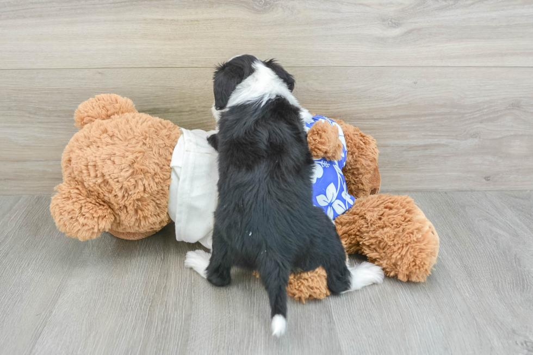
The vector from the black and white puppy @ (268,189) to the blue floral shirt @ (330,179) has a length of 0.103 meters.
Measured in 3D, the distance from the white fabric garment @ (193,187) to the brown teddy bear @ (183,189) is 0.013 meters.
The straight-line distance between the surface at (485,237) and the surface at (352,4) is 0.367 meters.
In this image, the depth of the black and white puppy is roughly 0.516 meters.
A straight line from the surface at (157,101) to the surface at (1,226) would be 0.290 meters long.
